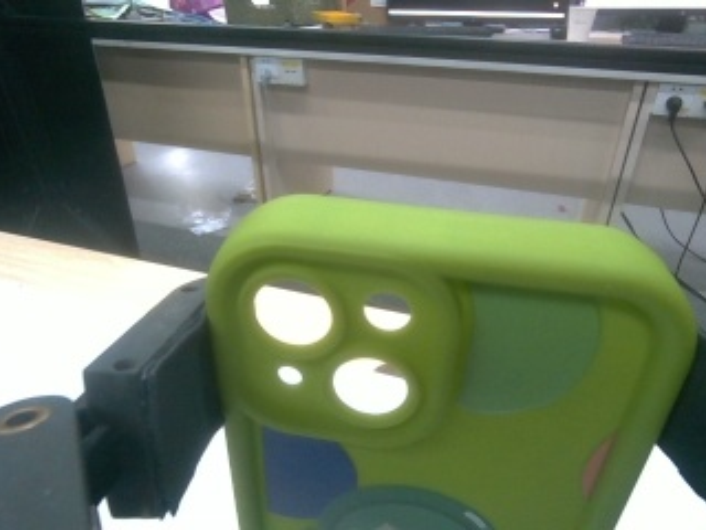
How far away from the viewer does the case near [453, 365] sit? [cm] 7.6 centimetres
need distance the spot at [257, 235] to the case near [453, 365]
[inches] 1.5 inches
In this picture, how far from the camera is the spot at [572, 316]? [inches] 2.8 inches
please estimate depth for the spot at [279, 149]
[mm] 1757 millimetres
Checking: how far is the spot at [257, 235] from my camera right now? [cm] 7.4 centimetres
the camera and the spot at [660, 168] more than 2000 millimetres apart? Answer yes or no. no
